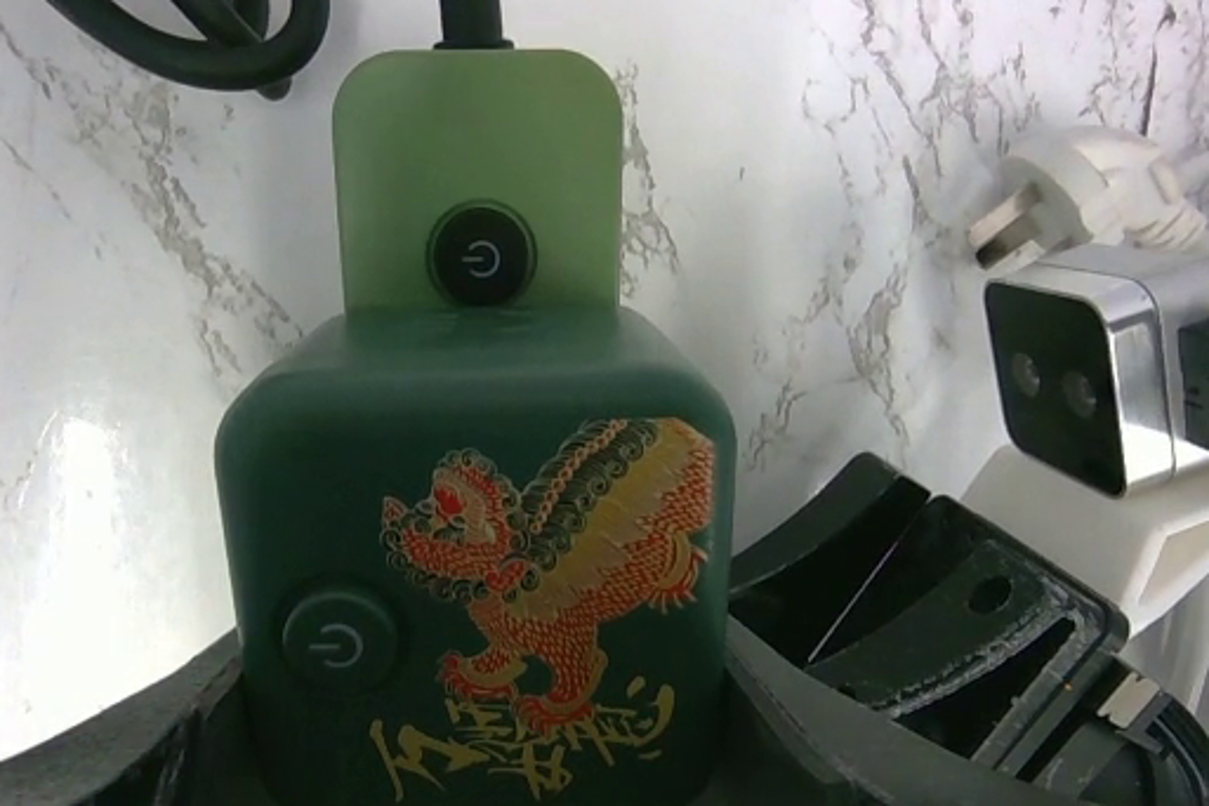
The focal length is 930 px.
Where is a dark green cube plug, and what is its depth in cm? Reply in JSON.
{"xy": [477, 576], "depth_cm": 10.1}
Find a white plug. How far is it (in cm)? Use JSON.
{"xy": [1066, 199], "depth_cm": 21.7}
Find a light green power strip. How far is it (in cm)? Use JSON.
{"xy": [477, 152], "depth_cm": 14.2}
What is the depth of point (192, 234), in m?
0.20
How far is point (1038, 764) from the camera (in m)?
0.16
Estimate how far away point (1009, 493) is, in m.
0.20
